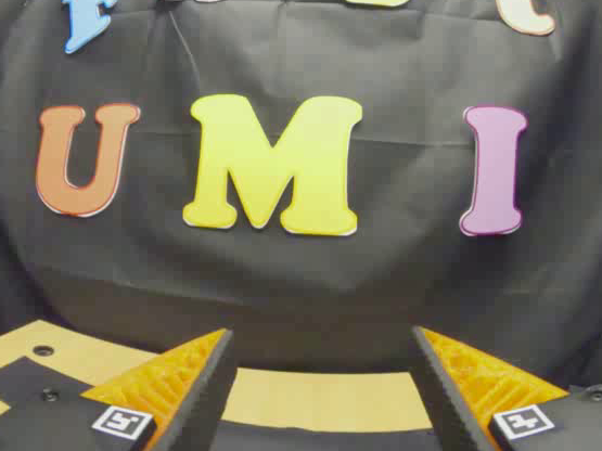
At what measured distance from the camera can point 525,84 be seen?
618mm

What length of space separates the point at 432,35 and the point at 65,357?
115.0 centimetres

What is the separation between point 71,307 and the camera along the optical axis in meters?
0.684

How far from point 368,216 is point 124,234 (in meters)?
0.504

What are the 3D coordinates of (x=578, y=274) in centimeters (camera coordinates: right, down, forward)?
(68.1, 16.2, 65.4)

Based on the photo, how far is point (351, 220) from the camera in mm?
651

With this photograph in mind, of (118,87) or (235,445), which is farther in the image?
(118,87)

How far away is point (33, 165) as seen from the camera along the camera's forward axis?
0.658m

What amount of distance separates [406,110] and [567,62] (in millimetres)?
507

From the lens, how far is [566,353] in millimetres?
668

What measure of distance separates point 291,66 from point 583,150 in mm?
738

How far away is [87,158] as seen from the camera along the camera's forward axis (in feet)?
2.161

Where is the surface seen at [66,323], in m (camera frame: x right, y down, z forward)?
(-0.583, 0.292, 0.690)

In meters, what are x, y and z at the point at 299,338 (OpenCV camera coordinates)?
(-0.005, 0.266, 0.683)

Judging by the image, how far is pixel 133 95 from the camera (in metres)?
0.646

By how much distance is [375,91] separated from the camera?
25.14 inches

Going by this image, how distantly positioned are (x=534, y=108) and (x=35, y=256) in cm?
125.9

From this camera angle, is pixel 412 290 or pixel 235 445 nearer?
pixel 235 445

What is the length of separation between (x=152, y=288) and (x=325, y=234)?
1.257 ft

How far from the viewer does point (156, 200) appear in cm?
66.3
